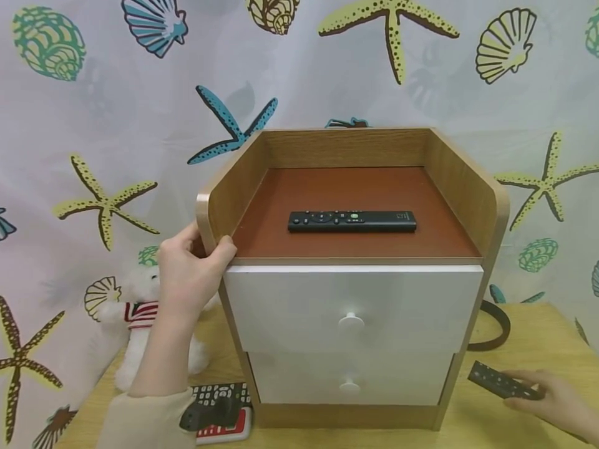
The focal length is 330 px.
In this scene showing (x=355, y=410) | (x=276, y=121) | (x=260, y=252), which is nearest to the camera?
(x=260, y=252)

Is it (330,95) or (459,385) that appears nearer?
(330,95)

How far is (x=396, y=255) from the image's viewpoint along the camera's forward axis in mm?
349

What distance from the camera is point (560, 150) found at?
0.557 metres

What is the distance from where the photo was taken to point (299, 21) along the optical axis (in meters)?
0.494

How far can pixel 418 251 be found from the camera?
13.78 inches

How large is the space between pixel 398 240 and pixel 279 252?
13.3cm

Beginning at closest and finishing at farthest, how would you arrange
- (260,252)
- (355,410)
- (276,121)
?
(260,252) → (355,410) → (276,121)

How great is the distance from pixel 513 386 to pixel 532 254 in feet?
1.145

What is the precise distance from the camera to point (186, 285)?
12.81 inches

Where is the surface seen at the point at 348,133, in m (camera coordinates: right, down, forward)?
(0.082, -0.170, 0.553)

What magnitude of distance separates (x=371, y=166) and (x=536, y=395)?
0.467 meters

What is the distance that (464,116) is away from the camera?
1.766 feet

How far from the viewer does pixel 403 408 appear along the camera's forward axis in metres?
0.499

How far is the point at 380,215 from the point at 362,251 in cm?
6.4

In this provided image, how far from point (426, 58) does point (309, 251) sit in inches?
15.29

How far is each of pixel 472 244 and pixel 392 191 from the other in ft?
0.520

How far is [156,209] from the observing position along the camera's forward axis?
0.682 m

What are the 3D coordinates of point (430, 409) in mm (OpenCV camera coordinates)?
(203, 318, 498)

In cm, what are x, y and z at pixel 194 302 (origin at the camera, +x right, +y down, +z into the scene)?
(-9.8, 8.1, 32.5)

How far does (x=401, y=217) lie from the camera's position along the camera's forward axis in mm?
389

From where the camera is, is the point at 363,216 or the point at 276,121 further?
the point at 276,121

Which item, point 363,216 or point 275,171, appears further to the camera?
point 275,171
